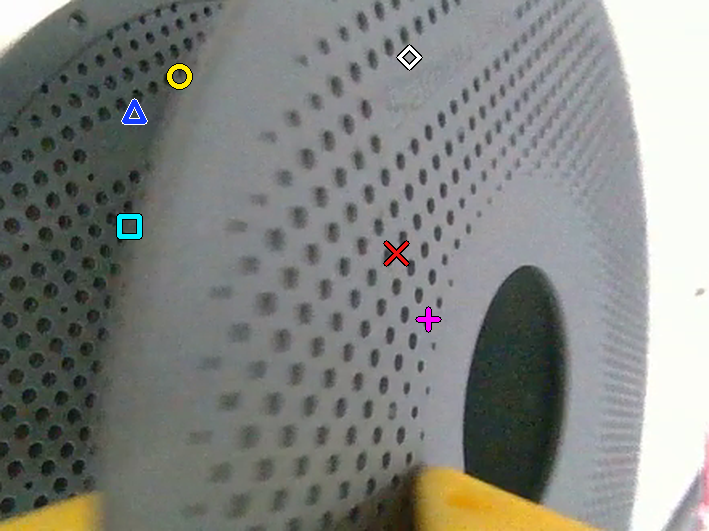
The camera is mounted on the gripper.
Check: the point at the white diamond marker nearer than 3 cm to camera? Nope
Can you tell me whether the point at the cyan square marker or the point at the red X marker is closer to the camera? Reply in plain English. The point at the red X marker.
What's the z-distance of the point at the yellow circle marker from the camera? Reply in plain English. The point at the yellow circle marker sits about 14.4 cm away.
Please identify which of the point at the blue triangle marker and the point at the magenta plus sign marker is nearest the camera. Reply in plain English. It looks like the point at the magenta plus sign marker is nearer.
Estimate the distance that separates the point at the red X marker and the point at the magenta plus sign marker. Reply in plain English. I get 1.2 cm.
